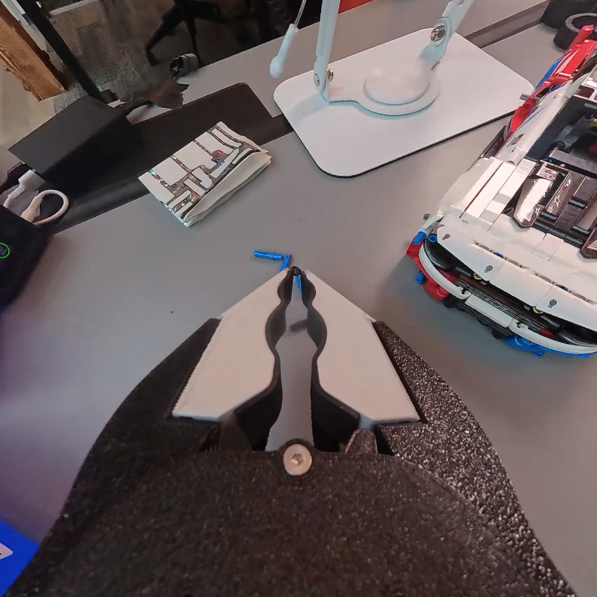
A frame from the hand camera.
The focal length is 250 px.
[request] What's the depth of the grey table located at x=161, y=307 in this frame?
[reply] 19.6 cm
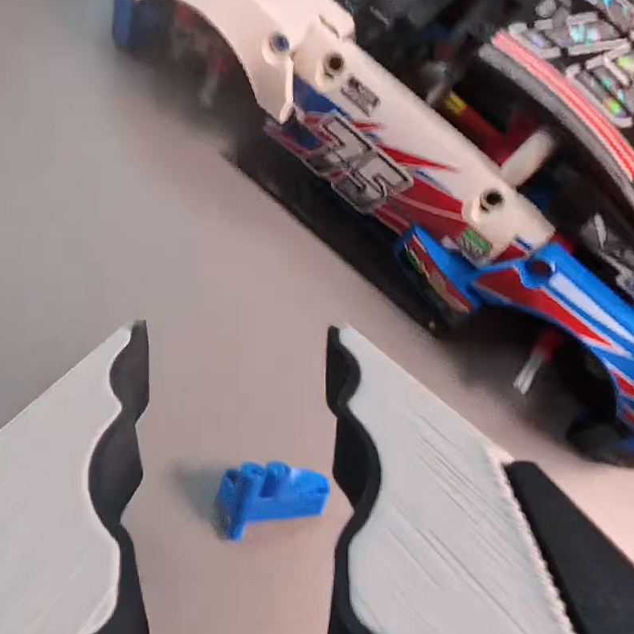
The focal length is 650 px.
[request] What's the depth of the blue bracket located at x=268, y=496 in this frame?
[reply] 17.6 cm
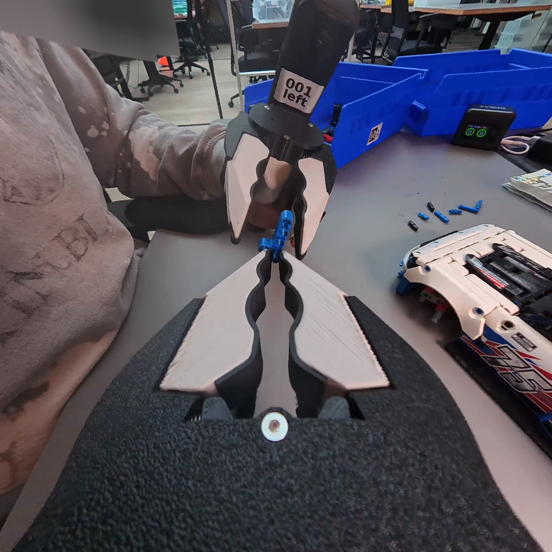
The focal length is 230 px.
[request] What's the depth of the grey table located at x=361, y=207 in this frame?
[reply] 33.9 cm
